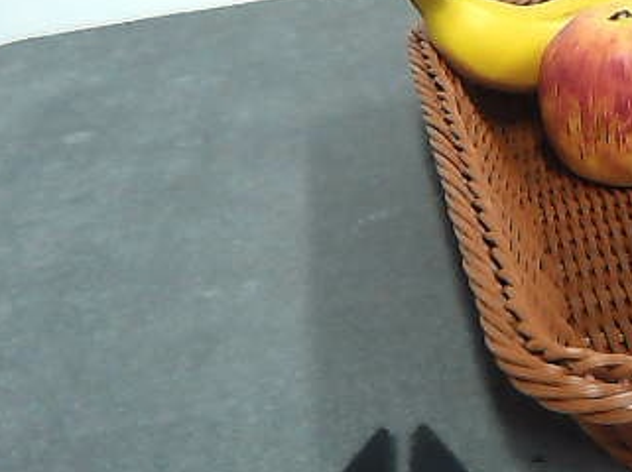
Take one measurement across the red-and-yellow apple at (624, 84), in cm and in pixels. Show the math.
Actual size ≈ 7.3 cm
Edge pixels: (624, 2), (624, 183)
Apparent size = 183 - 2 = 181 px
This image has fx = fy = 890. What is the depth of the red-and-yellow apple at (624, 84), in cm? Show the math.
Depth = focal length * actual size / apparent size = 890 * 7.3 / 181 = 35.9 cm
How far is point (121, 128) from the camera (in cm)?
53.1
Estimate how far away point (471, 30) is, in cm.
39.0
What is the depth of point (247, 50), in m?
0.62
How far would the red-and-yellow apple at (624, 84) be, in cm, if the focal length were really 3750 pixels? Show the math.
Depth = focal length * actual size / apparent size = 3750 * 7.3 / 181 = 151.2 cm
